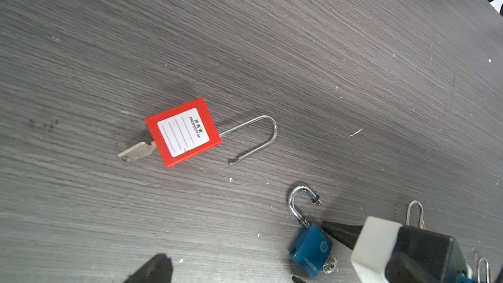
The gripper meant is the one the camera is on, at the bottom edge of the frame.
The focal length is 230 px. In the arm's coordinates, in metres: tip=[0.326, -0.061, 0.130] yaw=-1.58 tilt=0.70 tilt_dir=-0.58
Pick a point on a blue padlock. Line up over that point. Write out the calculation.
Blue padlock: pixel (312, 244)
Where the gripper would land: (218, 213)
Gap right in the image: about 0.091 m
Gap up in the image: about -0.033 m
Image right, in the arm's axes = (cos(yaw), sin(yaw)) = (cos(-1.58), sin(-1.58)) = (-0.009, -1.000)
Image up, in the arm's axes = (-sin(yaw), cos(yaw)) = (1.000, -0.009)
Move = gap right * image right + gap up * image up = 0.091 * (-0.009, -1.000) + (-0.033) * (1.000, -0.009) = (-0.034, -0.091) m
Goal = tip + move = (0.326, -0.061) + (-0.034, -0.091) = (0.292, -0.152) m
Length of the move = sqrt((-0.034)^2 + (-0.091)^2) = 0.097 m
Lined up before moving (within 0.02 m)? 0.097 >= 0.02, so no
